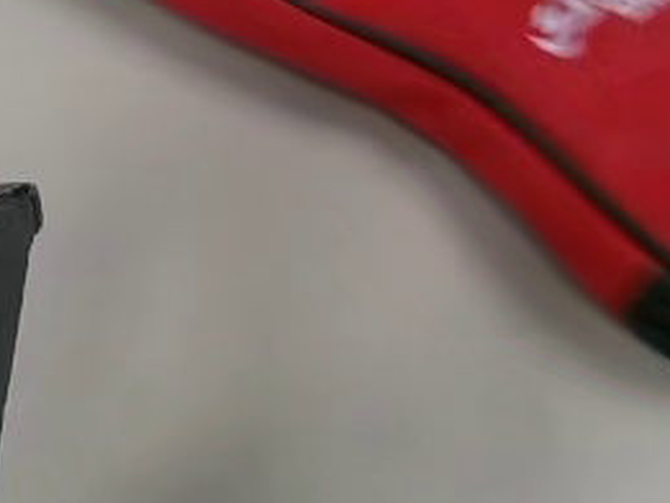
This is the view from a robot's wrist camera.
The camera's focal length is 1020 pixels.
Measured from the camera, the farther of the spot at pixel x=1, y=352 and the spot at pixel x=435, y=214 is the spot at pixel x=435, y=214.
Of the spot at pixel x=455, y=16 and the spot at pixel x=245, y=422, the one in front from the camera's view is the spot at pixel x=245, y=422.
By my estimate, the spot at pixel x=486, y=55 is 218 mm from the camera.
The real-world distance between the spot at pixel x=455, y=16 and the spot at pixel x=424, y=286 is approximately 60 mm.
Seen from the camera, the spot at pixel x=224, y=24 lies at a depth of 231 mm.
Looking through the camera, the spot at pixel x=424, y=286 is about 213 mm away.
